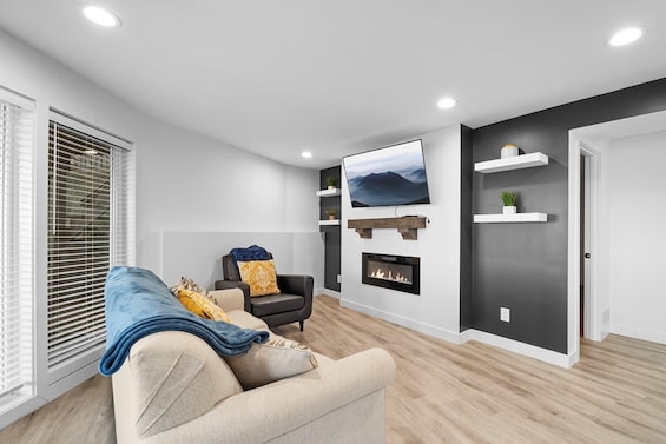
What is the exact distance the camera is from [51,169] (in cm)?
244

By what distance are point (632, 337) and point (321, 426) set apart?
4.01m

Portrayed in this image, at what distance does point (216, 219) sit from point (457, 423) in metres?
3.68

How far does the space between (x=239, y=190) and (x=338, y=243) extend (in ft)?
6.02

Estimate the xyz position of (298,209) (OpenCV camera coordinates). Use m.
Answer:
(-0.58, -0.22, 5.74)

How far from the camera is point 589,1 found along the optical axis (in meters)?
1.59

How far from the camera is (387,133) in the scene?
3819 millimetres

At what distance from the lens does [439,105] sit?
293 cm

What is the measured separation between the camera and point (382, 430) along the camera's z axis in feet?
4.83

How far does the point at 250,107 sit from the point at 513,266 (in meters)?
2.97

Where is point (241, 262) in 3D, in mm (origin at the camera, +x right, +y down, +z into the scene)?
(-1104, 491, 3992)

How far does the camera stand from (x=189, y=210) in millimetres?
4133

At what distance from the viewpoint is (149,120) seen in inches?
142

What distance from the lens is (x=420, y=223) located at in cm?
373

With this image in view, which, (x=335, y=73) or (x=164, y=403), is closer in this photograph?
(x=164, y=403)

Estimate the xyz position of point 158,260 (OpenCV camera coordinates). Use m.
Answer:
(-1.90, 0.43, 3.65)

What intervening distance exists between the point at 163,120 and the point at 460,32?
3.16m

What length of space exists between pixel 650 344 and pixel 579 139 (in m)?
2.30

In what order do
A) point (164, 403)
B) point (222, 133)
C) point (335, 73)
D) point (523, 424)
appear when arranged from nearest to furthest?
point (164, 403) < point (523, 424) < point (335, 73) < point (222, 133)

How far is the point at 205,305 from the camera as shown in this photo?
77.5 inches

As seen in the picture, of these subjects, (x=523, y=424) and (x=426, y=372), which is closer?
(x=523, y=424)

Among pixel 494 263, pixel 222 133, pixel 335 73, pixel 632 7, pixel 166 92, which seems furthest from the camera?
pixel 222 133

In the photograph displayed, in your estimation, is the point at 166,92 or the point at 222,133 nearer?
the point at 166,92
